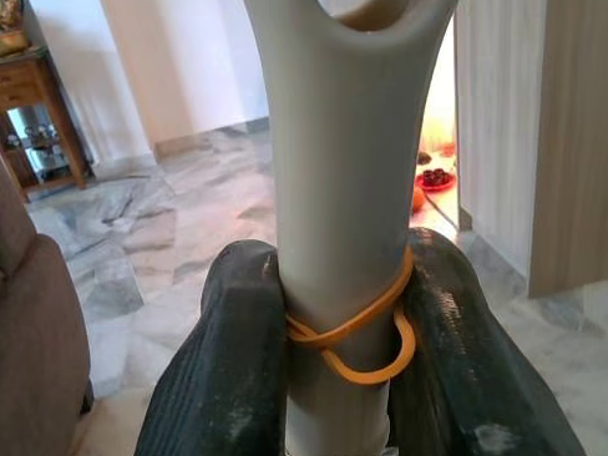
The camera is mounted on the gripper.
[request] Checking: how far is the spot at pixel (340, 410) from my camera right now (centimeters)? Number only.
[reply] 8.7
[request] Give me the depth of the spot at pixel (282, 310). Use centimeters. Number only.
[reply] 7.2
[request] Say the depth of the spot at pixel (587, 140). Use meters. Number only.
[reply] 1.112
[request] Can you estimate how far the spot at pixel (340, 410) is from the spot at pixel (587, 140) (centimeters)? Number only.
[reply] 121.3
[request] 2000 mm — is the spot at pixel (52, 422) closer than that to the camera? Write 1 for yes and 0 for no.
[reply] 1
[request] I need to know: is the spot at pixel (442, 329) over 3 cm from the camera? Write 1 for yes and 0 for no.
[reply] 1
